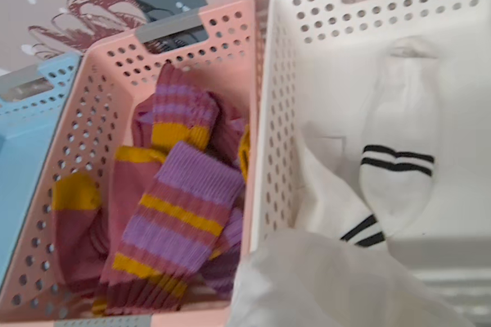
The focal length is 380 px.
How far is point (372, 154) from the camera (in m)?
0.319
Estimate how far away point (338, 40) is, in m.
0.407
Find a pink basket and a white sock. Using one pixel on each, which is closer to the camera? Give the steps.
Pink basket: pixel (93, 113), depth ≈ 42.6 cm
White sock: pixel (404, 108), depth ≈ 32.9 cm
Compare the depths: 32.9 < 42.6
Closer to the camera: white sock
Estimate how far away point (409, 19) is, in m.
0.383
